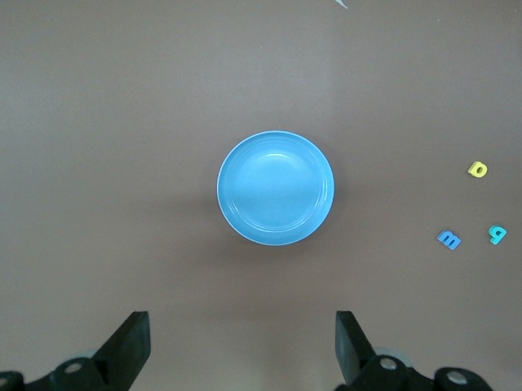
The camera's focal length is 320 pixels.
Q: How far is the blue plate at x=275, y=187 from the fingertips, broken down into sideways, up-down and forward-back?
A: 1 inch right / 2 inches up / 15 inches forward
